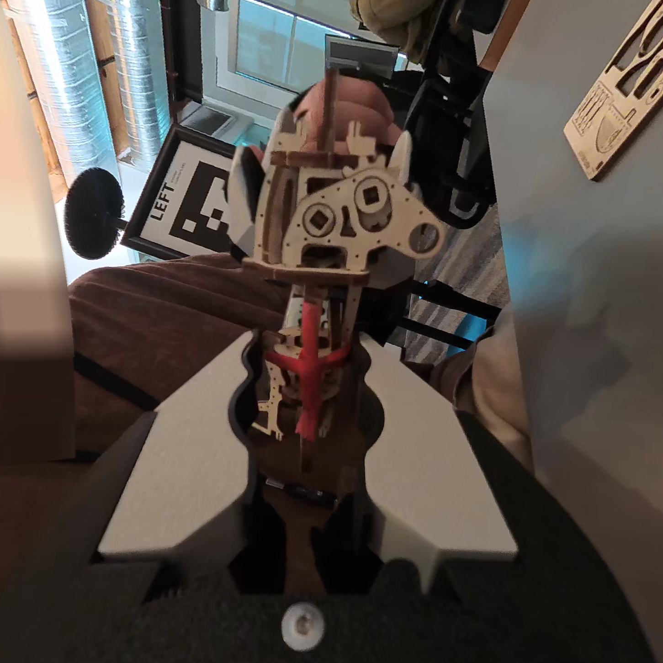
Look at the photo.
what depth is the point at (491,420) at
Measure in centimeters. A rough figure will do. 28 centimeters
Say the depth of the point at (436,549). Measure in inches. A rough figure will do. 2 inches
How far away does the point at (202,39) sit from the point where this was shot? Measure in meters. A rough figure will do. 4.51 meters
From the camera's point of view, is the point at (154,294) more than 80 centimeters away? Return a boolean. false
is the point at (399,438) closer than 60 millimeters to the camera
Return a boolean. false
